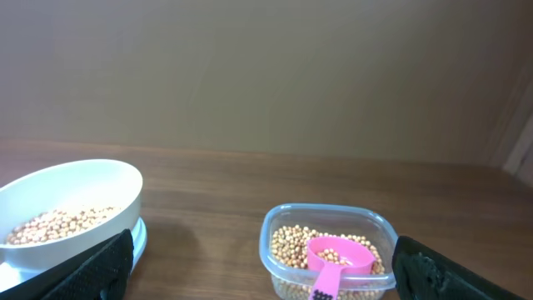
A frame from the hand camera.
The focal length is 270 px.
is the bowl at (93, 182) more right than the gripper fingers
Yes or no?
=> No
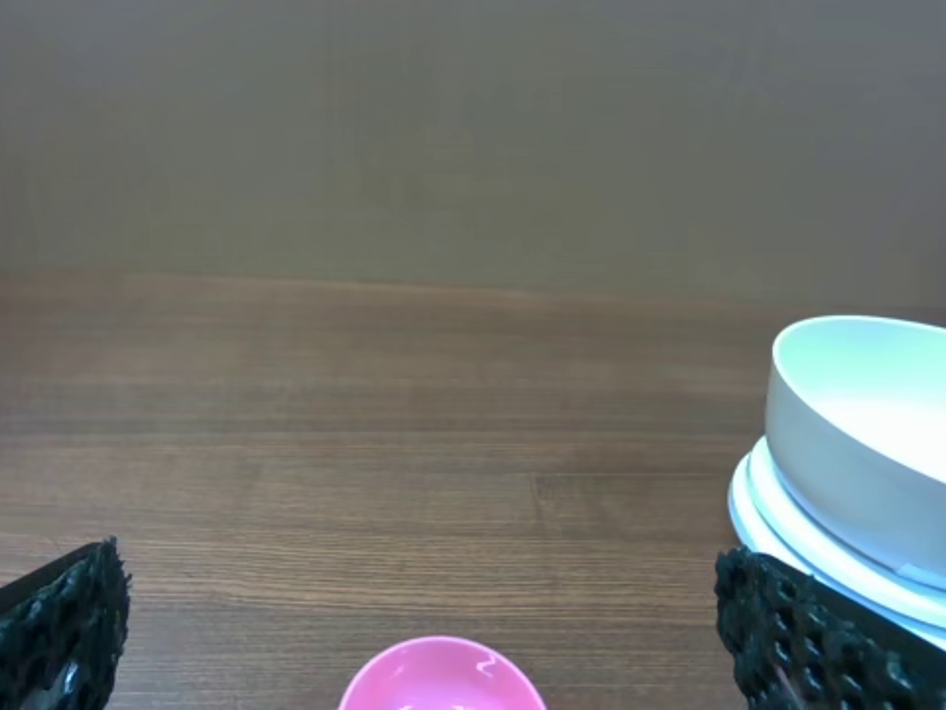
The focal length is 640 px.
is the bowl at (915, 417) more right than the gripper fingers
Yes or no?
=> Yes
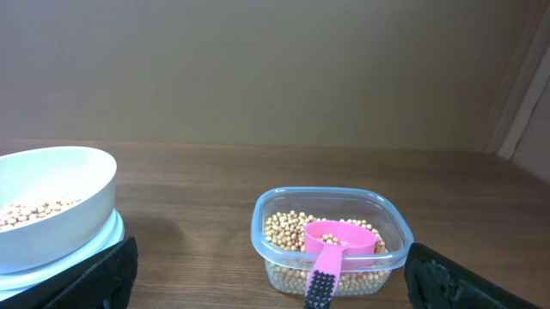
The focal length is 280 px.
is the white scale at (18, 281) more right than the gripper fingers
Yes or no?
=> No
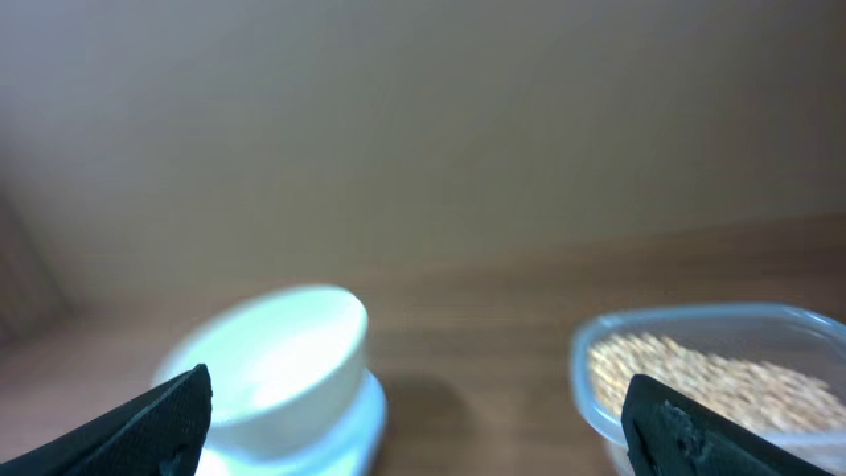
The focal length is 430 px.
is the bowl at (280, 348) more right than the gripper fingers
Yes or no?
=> No
